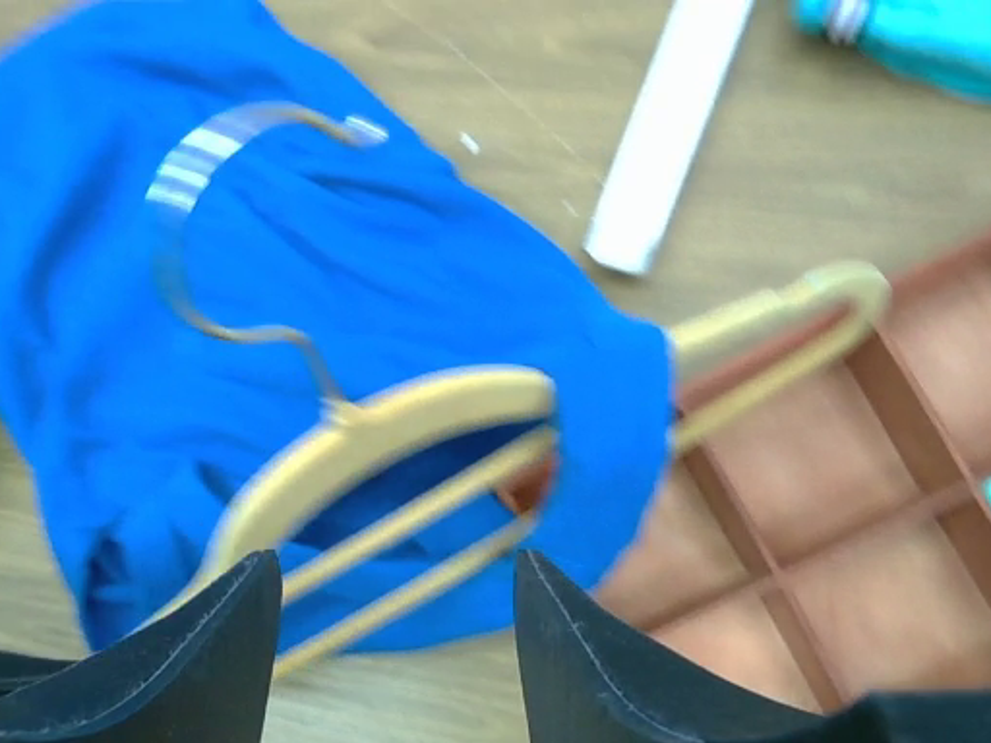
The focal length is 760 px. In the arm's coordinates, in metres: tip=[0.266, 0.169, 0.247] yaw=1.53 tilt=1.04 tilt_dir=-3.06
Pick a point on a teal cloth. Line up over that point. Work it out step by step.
Teal cloth: at (972, 49)
Where the gripper would land: (496, 579)
Gap right in the picture ≈ 0.216 m
Gap up in the picture ≈ 0.230 m
Picture right, in the arm's axes = (cos(yaw), sin(yaw)) = (cos(1.53), sin(1.53)) = (0.041, 0.999)
Picture up, in the arm's axes = (-sin(yaw), cos(yaw)) = (-0.999, 0.041)
Move = gap right × picture right + gap up × picture up = 0.216 × (0.041, 0.999) + 0.230 × (-0.999, 0.041) = (-0.221, 0.225) m
Target = tip + move = (0.266, 0.169) + (-0.221, 0.225) = (0.045, 0.394) m
Distance to move = √((-0.221)² + 0.225²) = 0.315 m
Already lined up (within 0.02 m)? 0.315 ≥ 0.02, so no
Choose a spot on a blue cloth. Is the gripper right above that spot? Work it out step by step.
Blue cloth: at (4, 221)
Where the gripper would land: (496, 579)
Gap right in the picture ≈ -0.270 m
Gap up in the picture ≈ 0.199 m
Picture right, in the arm's axes = (cos(yaw), sin(yaw)) = (cos(1.53), sin(1.53)) = (0.041, 0.999)
Picture up, in the arm's axes = (-sin(yaw), cos(yaw)) = (-0.999, 0.041)
Move = gap right × picture right + gap up × picture up = -0.270 × (0.041, 0.999) + 0.199 × (-0.999, 0.041) = (-0.210, -0.262) m
Target = tip + move = (0.266, 0.169) + (-0.210, -0.262) = (0.056, -0.093) m
Distance to move = √((-0.210)² + (-0.262)²) = 0.336 m
Lined up (within 0.02 m)? 0.336 ≥ 0.02, so no
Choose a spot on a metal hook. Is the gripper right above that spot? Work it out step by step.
Metal hook: at (184, 173)
Where the gripper would land: (496, 579)
Gap right in the picture ≈ -0.165 m
Gap up in the picture ≈ 0.218 m
Picture right, in the arm's axes = (cos(yaw), sin(yaw)) = (cos(1.53), sin(1.53)) = (0.041, 0.999)
Picture up, in the arm's axes = (-sin(yaw), cos(yaw)) = (-0.999, 0.041)
Move = gap right × picture right + gap up × picture up = -0.165 × (0.041, 0.999) + 0.218 × (-0.999, 0.041) = (-0.225, -0.156) m
Target = tip + move = (0.266, 0.169) + (-0.225, -0.156) = (0.041, 0.013) m
Distance to move = √((-0.225)² + (-0.156)²) = 0.274 m
Lined up (within 0.02 m)? 0.274 ≥ 0.02, so no
